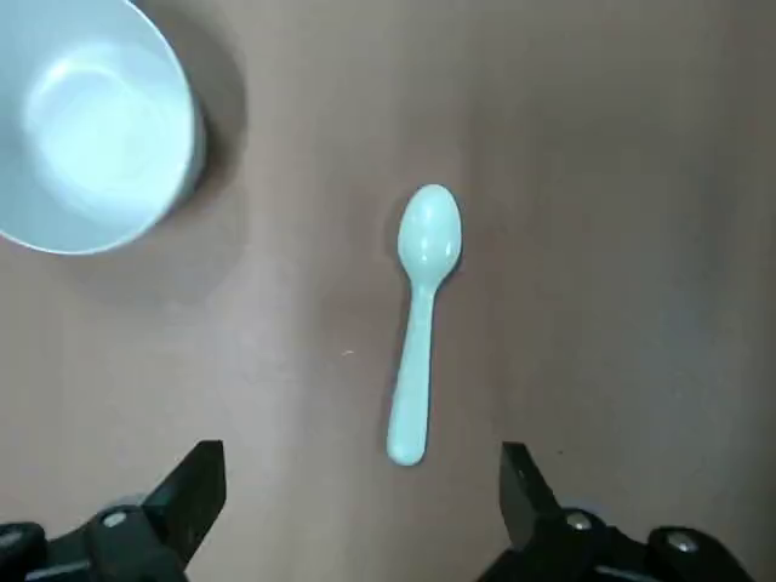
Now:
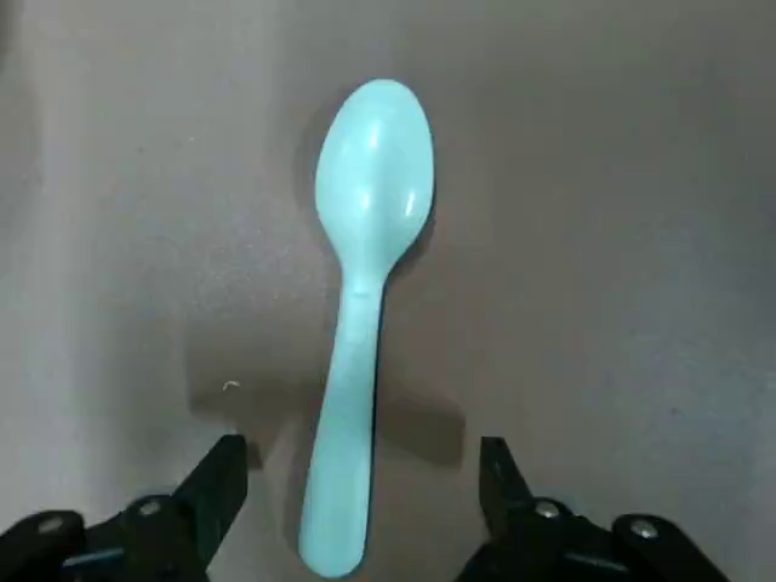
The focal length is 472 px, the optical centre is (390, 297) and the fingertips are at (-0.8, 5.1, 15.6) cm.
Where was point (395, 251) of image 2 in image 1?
[442, 274]
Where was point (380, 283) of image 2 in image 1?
[432, 293]
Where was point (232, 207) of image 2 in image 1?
[349, 253]
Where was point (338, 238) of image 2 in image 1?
[410, 267]
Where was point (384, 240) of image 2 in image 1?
[435, 268]
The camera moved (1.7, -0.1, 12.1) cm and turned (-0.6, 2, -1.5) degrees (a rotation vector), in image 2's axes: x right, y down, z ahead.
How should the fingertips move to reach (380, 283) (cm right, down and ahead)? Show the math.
Same point in image 1: (432, 293)
Lens distortion: small
Without the rotation = (432, 293) rotated by (0.6, -2, 1.5) degrees = (416, 289)
Disparity in x = 416 - 380 = 36 px
Pixels from centre = 416 - 390 = 26 px
Depth = (focal length * move right - pixels from centre * move ahead) / disparity = (472 * 1.7 - 26 * 12.1) / 36 = (802.4 - 314.6) / 36 = 487.8 / 36 = 13.6 cm
Right of the camera = (x - centre x) * depth / focal length = (380 - 390) * 13.6 / 472 = -0.3 cm
Down from the camera = (y - centre y) * depth / focal length = (283 - 297) * 13.6 / 472 = -0.4 cm
Offset = (right, down, depth) - fingertips = (-0.3, -0.4, 13.6) - (-0.8, 5.1, 15.6) = (0.5, -5.5, -2.0) cm
Between the fingers? no
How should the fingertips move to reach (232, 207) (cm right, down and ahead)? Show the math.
Same point in image 1: (349, 253)
Lens distortion: small
Without the rotation = (349, 253) rotated by (0.6, -2, 1.5) degrees = (334, 247)
Disparity in x = 334 - 232 = 102 px
Pixels from centre = 334 - 390 = -56 px
Depth = (focal length * move right - pixels from centre * move ahead) / disparity = (472 * 1.7 - (-56) * 12.1) / 102 = (802.4 - (-677.6)) / 102 = 1480 / 102 = 14.5 cm
Right of the camera = (x - centre x) * depth / focal length = (232 - 390) * 14.5 / 472 = -4.9 cm
Down from the camera = (y - centre y) * depth / focal length = (207 - 297) * 14.5 / 472 = -2.8 cm
Offset = (right, down, depth) - fingertips = (-4.9, -2.8, 14.5) - (-0.8, 5.1, 15.6) = (-4.1, -7.9, -1.1) cm
Between the fingers? no
